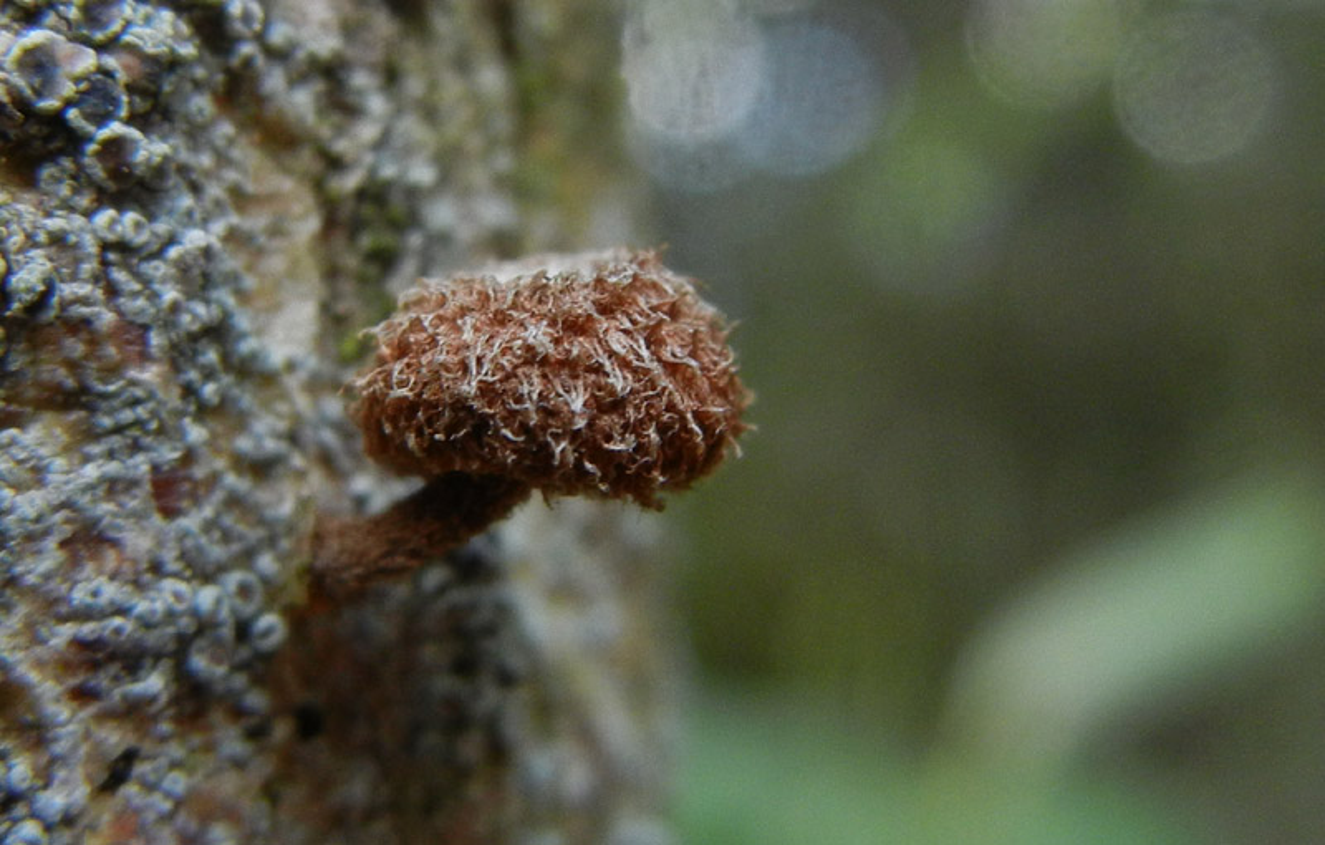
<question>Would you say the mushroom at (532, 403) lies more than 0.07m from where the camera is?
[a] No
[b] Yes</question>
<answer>[a] No</answer>
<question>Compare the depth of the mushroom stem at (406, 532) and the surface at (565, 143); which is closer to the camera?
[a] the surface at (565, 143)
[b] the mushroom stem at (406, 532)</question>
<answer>[b] the mushroom stem at (406, 532)</answer>
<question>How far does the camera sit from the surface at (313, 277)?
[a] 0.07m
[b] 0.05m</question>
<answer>[b] 0.05m</answer>
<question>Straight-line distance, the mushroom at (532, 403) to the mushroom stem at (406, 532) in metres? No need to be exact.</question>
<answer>0.01m</answer>
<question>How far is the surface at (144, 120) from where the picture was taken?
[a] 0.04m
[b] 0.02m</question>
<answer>[a] 0.04m</answer>
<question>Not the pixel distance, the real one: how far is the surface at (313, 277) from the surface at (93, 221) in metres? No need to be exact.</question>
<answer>0.01m</answer>
